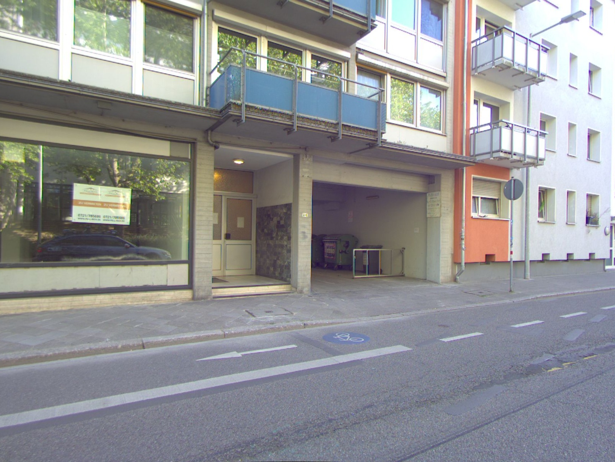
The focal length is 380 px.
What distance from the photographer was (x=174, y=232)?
354 inches

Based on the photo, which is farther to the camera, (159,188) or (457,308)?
(159,188)

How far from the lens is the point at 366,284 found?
35.5 feet

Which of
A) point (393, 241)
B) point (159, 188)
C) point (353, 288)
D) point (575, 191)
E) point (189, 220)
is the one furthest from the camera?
point (575, 191)

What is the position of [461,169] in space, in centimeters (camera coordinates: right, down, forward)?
(494, -189, 1235)

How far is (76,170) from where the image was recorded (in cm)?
1234

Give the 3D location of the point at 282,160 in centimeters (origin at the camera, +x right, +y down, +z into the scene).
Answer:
(-67, -178, 1005)

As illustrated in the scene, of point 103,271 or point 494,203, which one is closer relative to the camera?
point 103,271

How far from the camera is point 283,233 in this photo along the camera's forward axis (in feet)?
32.3

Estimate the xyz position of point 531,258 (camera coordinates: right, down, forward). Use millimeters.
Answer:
(8800, 1028, 15124)

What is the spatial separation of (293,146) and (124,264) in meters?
4.67

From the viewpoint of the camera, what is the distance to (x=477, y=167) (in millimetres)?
12969

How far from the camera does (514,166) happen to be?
1372cm

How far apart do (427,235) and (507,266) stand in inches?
160

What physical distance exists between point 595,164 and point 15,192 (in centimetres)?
2251

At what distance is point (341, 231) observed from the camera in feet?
50.2

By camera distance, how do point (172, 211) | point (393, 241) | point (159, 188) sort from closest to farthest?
1. point (172, 211)
2. point (159, 188)
3. point (393, 241)

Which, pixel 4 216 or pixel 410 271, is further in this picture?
pixel 410 271

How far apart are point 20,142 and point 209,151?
3408mm

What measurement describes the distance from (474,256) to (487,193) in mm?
2411

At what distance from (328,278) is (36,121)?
789 centimetres

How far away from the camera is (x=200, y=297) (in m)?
8.11

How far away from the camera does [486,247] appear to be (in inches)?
522
